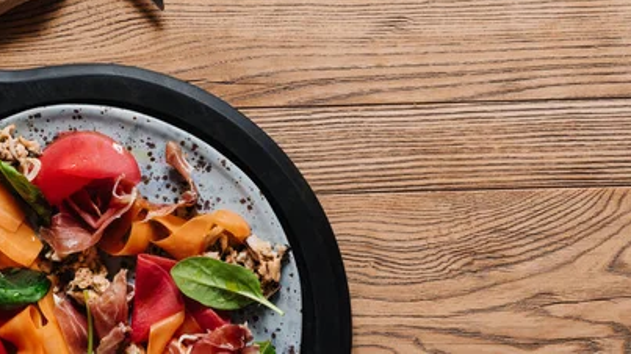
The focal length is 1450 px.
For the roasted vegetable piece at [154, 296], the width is 2.7 centimeters.
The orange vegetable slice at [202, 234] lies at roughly 84.1 centimeters from the camera.
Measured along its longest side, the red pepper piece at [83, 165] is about 5.5 centimeters.
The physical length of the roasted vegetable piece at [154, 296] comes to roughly 5.0 centimeters.
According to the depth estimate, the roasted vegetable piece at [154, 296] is 84.0 centimeters from the camera.
